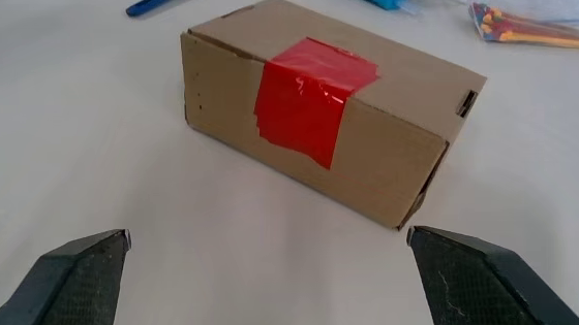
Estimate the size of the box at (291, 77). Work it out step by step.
Actual size ≈ 14.9 cm
Edges: (193, 27), (445, 156)
Size in pixels = √((445 − 193)² + (156 − 27)²) = 283 px
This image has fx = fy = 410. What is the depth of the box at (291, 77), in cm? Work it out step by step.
Distance from the camera = focal length × actual size / size in pixels = 410 × 14.9 / 283 = 21.6 cm
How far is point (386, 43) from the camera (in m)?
0.248
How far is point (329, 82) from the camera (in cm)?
20.2
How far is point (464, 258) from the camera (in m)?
0.078
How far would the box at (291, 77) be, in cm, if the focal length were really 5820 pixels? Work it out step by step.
Distance from the camera = focal length × actual size / size in pixels = 5820 × 14.9 / 283 = 306.4 cm
